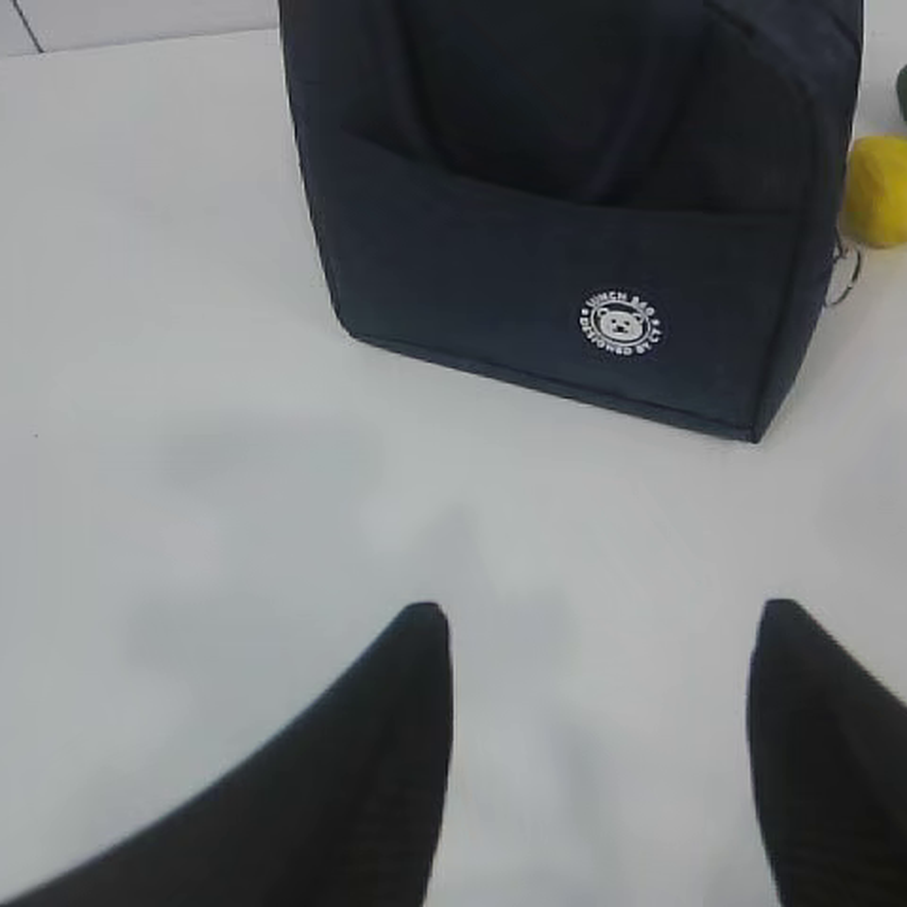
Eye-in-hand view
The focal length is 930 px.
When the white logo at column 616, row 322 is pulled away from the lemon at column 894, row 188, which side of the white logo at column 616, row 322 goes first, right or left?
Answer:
Left
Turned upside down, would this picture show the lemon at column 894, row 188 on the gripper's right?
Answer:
No
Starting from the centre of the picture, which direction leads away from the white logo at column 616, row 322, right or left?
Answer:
Left
